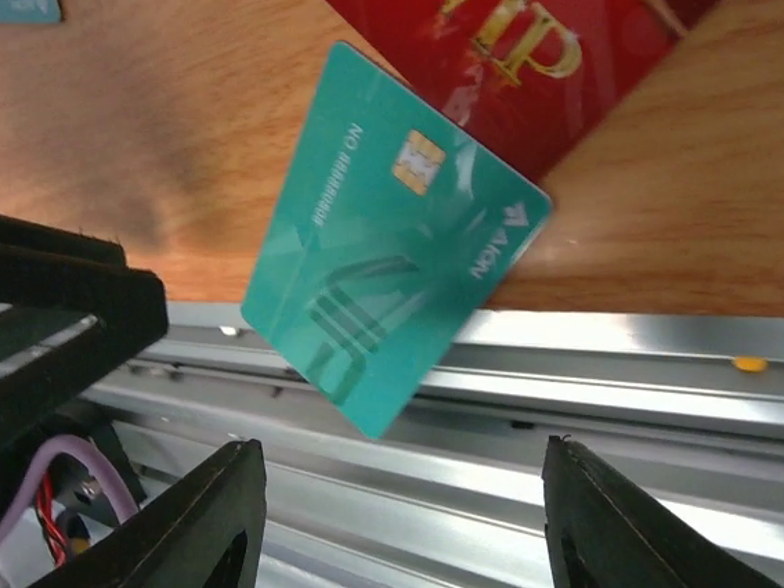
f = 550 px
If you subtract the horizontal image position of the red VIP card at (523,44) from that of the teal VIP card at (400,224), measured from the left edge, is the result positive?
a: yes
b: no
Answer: b: no
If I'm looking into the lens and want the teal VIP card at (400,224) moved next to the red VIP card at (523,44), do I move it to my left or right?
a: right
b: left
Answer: b: left
